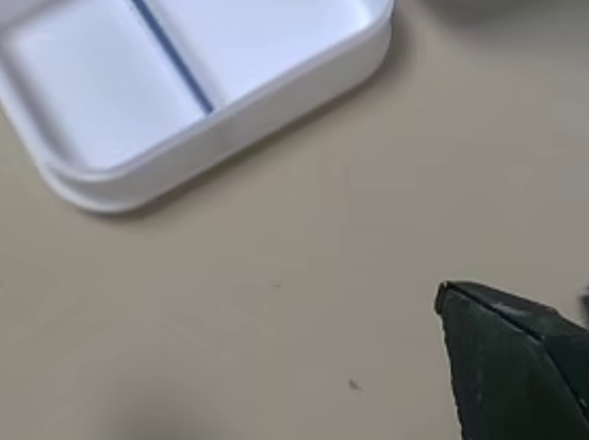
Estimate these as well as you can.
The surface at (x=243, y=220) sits 17.5 centimetres from the camera.
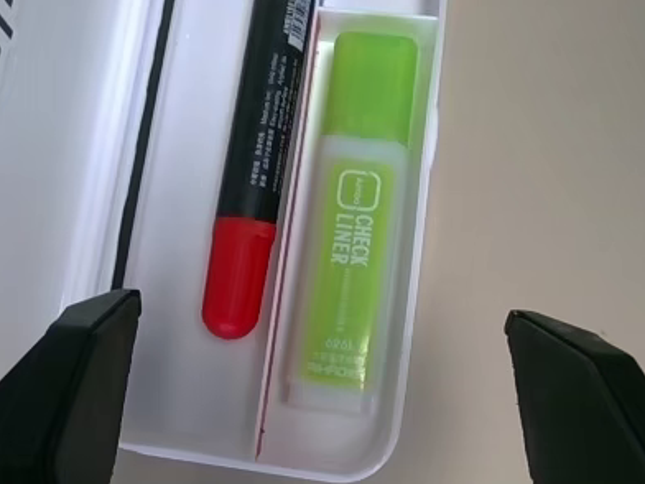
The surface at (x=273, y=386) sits 17.9 centimetres from the camera.
